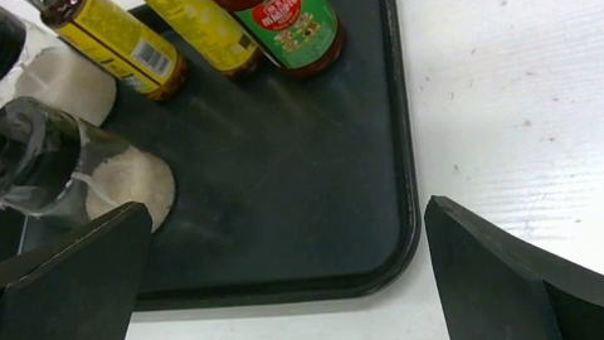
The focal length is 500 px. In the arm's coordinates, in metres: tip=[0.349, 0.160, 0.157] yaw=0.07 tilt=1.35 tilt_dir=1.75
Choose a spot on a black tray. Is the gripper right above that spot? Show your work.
Black tray: pixel (296, 210)
Where the gripper would land: (408, 284)
Gap right in the picture: about -0.063 m
Gap up in the picture: about 0.050 m
Picture right, in the arm's axes = (cos(yaw), sin(yaw)) = (cos(0.07), sin(0.07)) = (0.998, 0.070)
Picture up, in the arm's axes = (-sin(yaw), cos(yaw)) = (-0.070, 0.998)
Move = gap right * picture right + gap up * picture up = -0.063 * (0.998, 0.070) + 0.050 * (-0.070, 0.998) = (-0.066, 0.045) m
Target = tip + move = (0.349, 0.160) + (-0.066, 0.045) = (0.283, 0.205) m
Distance to move = sqrt((-0.066)^2 + 0.045^2) = 0.080 m
Lined up (within 0.02 m)? 0.080 >= 0.02, so no
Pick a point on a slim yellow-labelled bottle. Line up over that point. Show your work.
Slim yellow-labelled bottle: pixel (83, 17)
Where the gripper would land: (408, 284)
Gap right in the picture: about -0.158 m
Gap up in the picture: about 0.159 m
Picture right, in the arm's axes = (cos(yaw), sin(yaw)) = (cos(0.07), sin(0.07)) = (0.998, 0.070)
Picture up, in the arm's axes = (-sin(yaw), cos(yaw)) = (-0.070, 0.998)
Move = gap right * picture right + gap up * picture up = -0.158 * (0.998, 0.070) + 0.159 * (-0.070, 0.998) = (-0.169, 0.148) m
Target = tip + move = (0.349, 0.160) + (-0.169, 0.148) = (0.180, 0.308) m
Distance to move = sqrt((-0.169)^2 + 0.148^2) = 0.225 m
Lined up already (within 0.02 m)? 0.225 >= 0.02, so no
